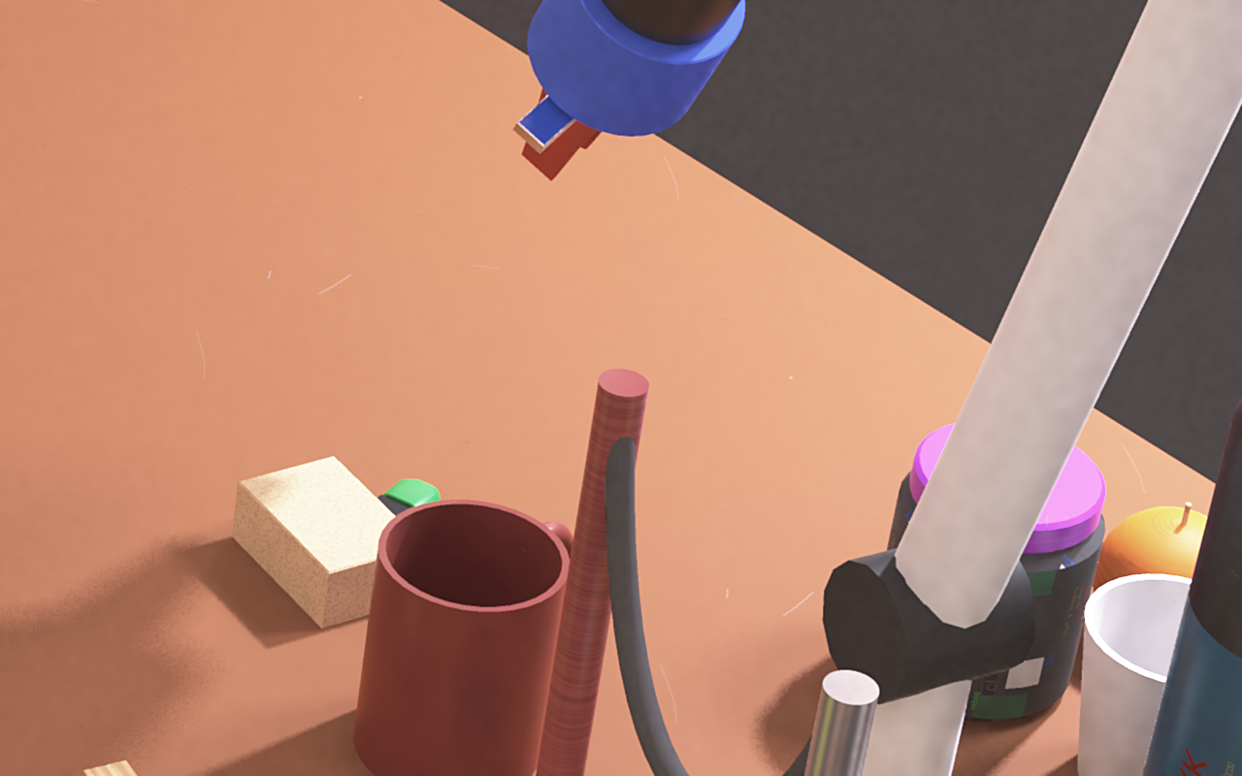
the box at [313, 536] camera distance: 1.81 meters
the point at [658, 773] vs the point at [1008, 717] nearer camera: the point at [658, 773]
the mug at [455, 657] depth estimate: 1.69 meters
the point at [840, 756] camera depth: 1.38 meters
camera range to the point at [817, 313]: 2.07 meters
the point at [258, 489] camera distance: 1.84 meters
